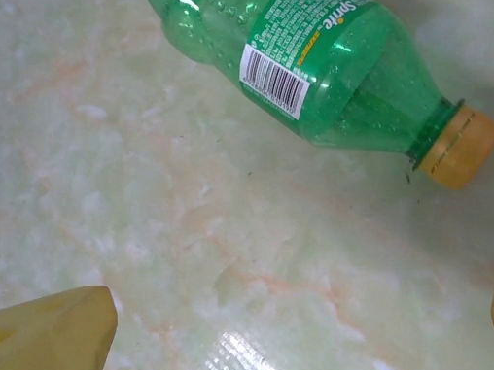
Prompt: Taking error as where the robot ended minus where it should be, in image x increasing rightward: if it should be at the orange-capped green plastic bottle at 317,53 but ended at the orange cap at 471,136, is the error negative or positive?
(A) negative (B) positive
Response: (B)

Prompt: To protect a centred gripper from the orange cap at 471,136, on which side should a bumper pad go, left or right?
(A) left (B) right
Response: (B)

